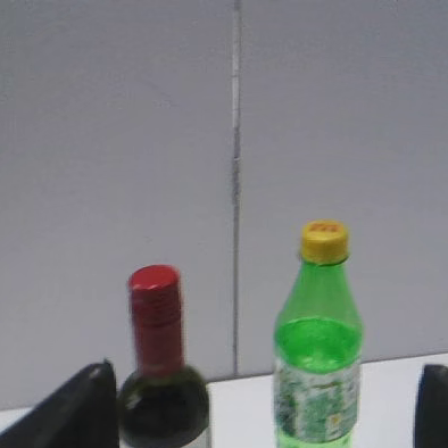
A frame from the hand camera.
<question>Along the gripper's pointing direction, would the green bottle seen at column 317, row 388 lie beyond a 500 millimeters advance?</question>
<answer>no</answer>
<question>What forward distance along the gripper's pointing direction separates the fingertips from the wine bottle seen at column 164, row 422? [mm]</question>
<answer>160 millimeters</answer>
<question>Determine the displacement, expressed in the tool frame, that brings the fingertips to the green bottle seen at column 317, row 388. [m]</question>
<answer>right by 0.037 meters, then down by 0.132 meters, then forward by 0.205 meters</answer>
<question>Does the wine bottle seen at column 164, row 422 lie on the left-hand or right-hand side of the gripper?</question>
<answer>left</answer>
